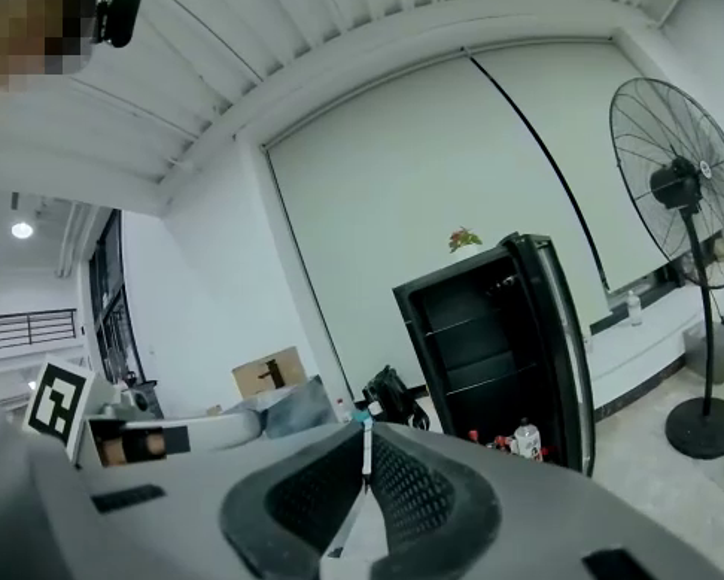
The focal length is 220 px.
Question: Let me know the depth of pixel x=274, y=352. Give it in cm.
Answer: Around 132.1cm.

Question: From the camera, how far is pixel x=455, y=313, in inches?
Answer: Around 34.1in.

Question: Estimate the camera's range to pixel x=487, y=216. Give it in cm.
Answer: Around 117.1cm.

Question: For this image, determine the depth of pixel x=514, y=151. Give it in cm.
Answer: Around 112.7cm.

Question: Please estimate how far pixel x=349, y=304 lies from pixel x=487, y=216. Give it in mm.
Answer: Around 982mm.

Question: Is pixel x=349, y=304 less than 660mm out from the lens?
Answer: No.

